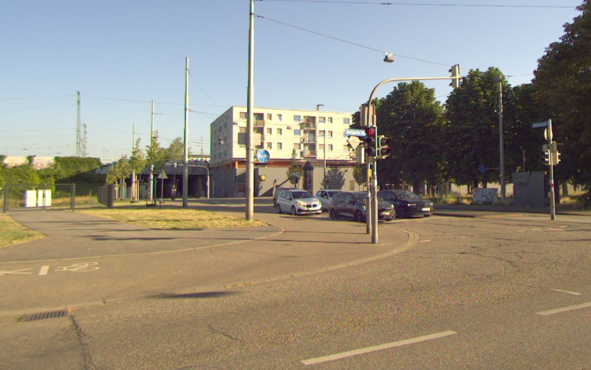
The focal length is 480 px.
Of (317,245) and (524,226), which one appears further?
(524,226)

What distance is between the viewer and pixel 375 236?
46.1ft

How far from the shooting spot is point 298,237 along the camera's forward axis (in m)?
14.0

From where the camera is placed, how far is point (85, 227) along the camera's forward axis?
1748cm

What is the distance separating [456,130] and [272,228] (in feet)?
122

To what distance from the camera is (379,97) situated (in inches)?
2248

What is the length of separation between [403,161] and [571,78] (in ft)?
86.7

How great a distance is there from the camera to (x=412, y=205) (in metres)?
24.0

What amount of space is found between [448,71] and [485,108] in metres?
31.9

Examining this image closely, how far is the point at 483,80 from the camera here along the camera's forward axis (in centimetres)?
4771

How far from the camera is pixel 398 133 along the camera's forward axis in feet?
174

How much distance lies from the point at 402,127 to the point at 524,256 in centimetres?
4513

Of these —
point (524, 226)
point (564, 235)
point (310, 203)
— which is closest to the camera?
point (564, 235)

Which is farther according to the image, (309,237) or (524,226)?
(524,226)

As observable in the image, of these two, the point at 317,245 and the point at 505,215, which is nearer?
the point at 317,245

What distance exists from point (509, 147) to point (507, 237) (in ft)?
128

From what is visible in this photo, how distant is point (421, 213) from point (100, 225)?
14917 millimetres

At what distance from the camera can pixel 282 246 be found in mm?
12339

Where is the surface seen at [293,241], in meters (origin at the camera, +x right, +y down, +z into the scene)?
(-0.02, 1.45, 13.18)

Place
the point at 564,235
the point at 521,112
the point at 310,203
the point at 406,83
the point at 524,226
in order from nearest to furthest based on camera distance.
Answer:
the point at 564,235 → the point at 524,226 → the point at 310,203 → the point at 521,112 → the point at 406,83

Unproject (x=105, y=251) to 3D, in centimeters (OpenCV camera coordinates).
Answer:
(-437, 147, 1196)

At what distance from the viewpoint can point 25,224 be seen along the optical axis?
20145 millimetres

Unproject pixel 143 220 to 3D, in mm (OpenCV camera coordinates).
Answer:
(-6141, 1372, 20761)
